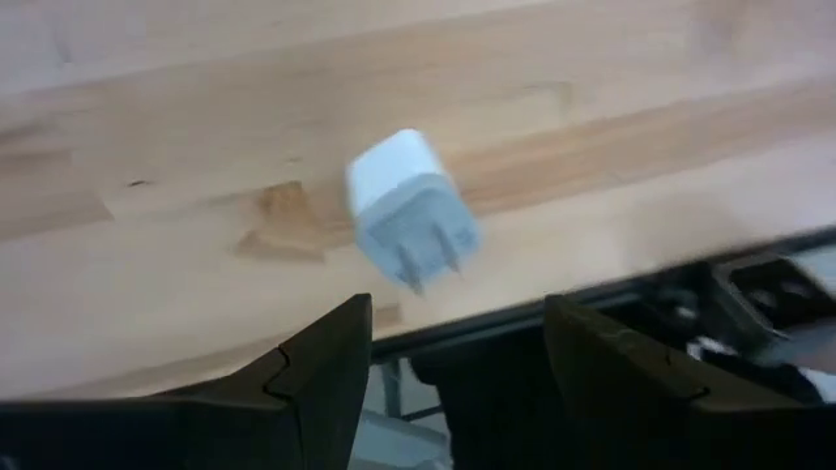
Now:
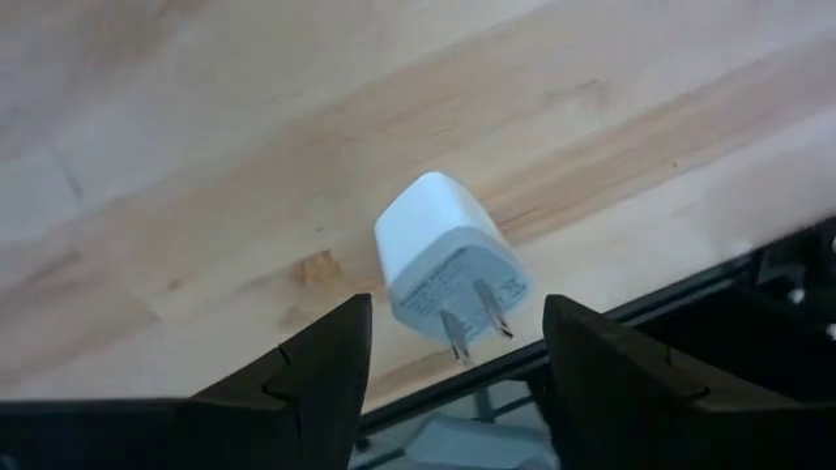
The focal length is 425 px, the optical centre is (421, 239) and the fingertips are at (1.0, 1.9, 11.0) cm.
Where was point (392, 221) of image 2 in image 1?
[367, 162]
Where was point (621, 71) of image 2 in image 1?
[587, 75]
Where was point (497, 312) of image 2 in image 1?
[446, 257]
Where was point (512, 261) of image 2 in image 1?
[468, 214]
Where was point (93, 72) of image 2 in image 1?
out of view
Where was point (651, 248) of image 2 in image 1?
[579, 248]
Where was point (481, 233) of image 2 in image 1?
[446, 182]
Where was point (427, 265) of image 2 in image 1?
[395, 201]
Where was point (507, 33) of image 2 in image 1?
[498, 20]
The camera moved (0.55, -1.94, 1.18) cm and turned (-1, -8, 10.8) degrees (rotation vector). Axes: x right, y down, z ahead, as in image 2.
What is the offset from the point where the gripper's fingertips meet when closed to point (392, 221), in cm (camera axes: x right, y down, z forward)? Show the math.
In image 1: (367, 162)
Lens distortion: small
With the camera's turn undone = (367, 162) rotated by (1, 8, -10.8) degrees = (412, 161)
Disparity in y = 161 - 221 = -60 px
Pixels from centre = 161 - 239 = -78 px
Depth = (focal length * move down - pixels from centre * move ahead) / disparity = (425 * (-1.94) - (-78) * 1.18) / (-60) = (-824.5 - (-92.04)) / (-60) = -732.46 / (-60) = 12.2 cm
Right of the camera = (x - centre x) * depth / focal length = (392 - 421) * 12.2 / 425 = -0.8 cm
Down from the camera = (y - centre y) * depth / focal length = (221 - 239) * 12.2 / 425 = -0.5 cm
From the fingertips = (right, down, depth) - fingertips = (-0.8, -0.5, 12.2) - (1.0, 1.9, 11.0) = (-1.8, -2.4, 1.2) cm
Is that point where the fingertips would close? no
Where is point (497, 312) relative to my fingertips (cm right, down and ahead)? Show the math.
In image 1: (446, 257)
Lens distortion: small
With the camera's turn undone = (446, 257) rotated by (1, 8, -10.8) degrees = (508, 239)
Disparity in y = 239 - 312 = -73 px
Pixels from centre = 239 - 239 = 0 px
Depth = (focal length * move down - pixels from centre * move ahead) / disparity = (425 * (-1.94) - 0 * 1.18) / (-73) = (-824.5 - 0) / (-73) = -824.5 / (-73) = 11.3 cm
Right of the camera = (x - centre x) * depth / focal length = (497 - 421) * 11.3 / 425 = 2.0 cm
Down from the camera = (y - centre y) * depth / focal length = (312 - 239) * 11.3 / 425 = 1.9 cm
From the fingertips = (right, down, depth) - fingertips = (2.0, 1.9, 11.3) - (1.0, 1.9, 11.0) = (1.0, 0.0, 0.3) cm
Is that point where the fingertips would close? yes
